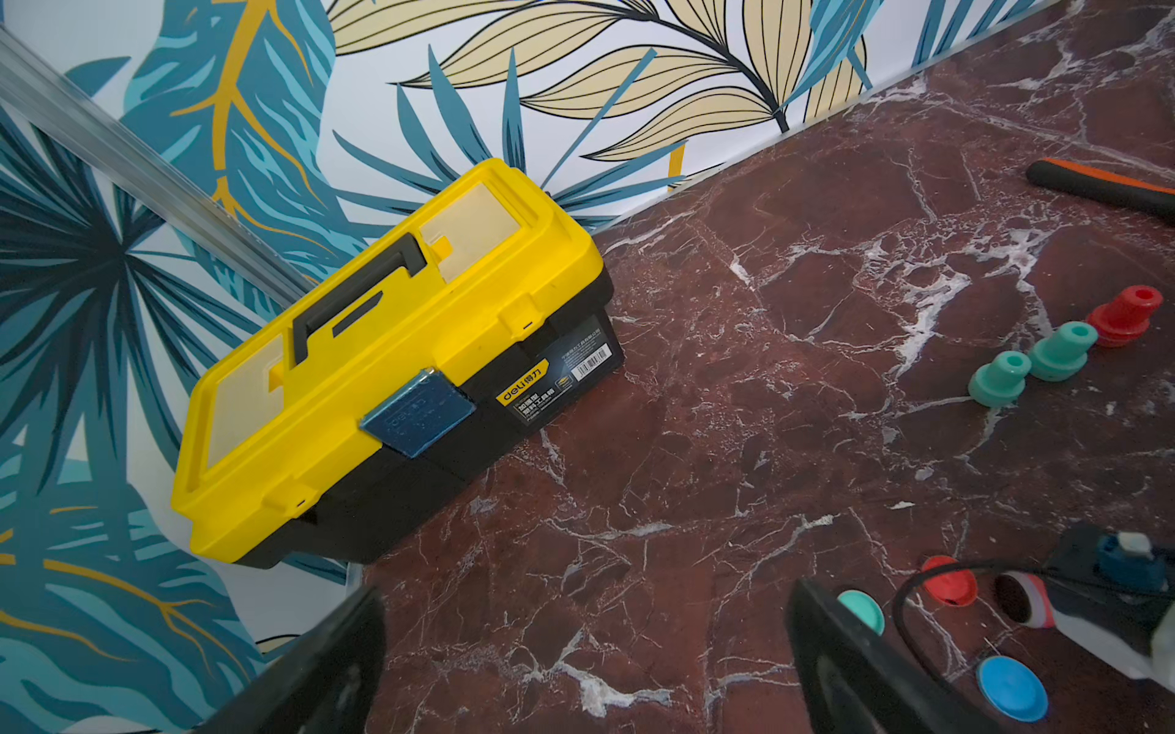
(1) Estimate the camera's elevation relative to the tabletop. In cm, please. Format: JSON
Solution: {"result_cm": 34.7}
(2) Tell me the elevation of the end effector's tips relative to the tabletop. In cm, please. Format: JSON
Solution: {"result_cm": 24.7}
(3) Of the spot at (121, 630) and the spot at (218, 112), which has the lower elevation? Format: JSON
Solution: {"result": "spot at (121, 630)"}
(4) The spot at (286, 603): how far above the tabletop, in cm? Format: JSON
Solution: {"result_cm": 1.8}
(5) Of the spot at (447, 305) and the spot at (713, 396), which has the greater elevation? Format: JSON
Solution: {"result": "spot at (447, 305)"}
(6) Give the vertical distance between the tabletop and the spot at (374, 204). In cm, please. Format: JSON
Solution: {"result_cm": 14.5}
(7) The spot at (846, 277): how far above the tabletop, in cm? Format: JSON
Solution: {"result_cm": 0.0}
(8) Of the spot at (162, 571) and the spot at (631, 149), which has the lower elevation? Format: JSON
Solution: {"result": "spot at (631, 149)"}
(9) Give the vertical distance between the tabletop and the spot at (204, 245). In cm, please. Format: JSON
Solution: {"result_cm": 20.6}
